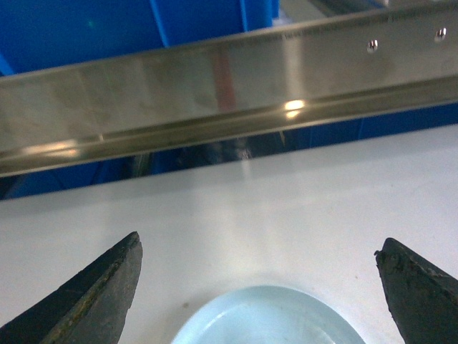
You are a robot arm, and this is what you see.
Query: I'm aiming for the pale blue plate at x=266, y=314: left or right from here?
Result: Right
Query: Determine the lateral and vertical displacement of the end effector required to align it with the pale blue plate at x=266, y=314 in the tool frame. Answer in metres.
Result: 0.018 metres right, 0.165 metres down
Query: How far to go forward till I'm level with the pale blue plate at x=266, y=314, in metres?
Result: 0.083 metres
